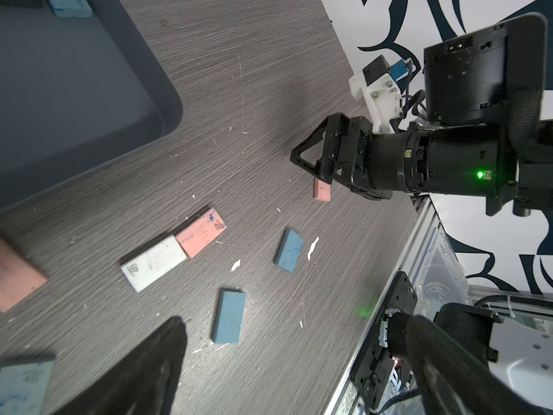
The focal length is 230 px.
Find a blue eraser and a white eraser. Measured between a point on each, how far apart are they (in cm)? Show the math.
Blue eraser: pixel (232, 298), depth ≈ 23.7 cm
White eraser: pixel (142, 270), depth ≈ 19.3 cm
Gap across the image ≈ 7.5 cm
Depth gap = 23.7 - 19.3 = 4.4 cm
Straight-line distance = √(gap across the image² + depth gap²) = √(7.5² + 4.4²) = 8.7 cm
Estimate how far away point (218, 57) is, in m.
0.28
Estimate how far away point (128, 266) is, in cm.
18.8
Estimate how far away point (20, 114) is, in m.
0.17
